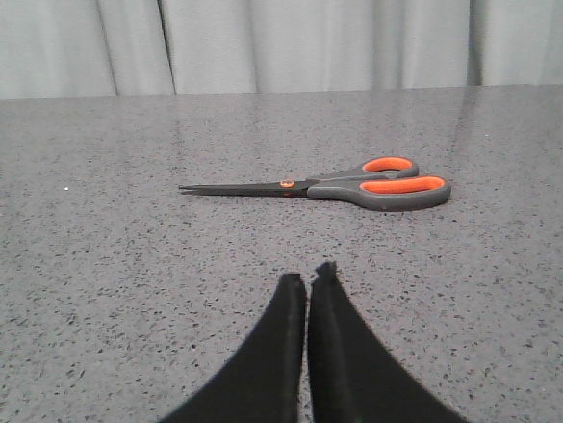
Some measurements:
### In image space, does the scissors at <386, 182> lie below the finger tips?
no

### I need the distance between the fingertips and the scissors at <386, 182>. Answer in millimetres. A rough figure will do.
about 237 mm

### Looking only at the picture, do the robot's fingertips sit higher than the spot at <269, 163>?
no

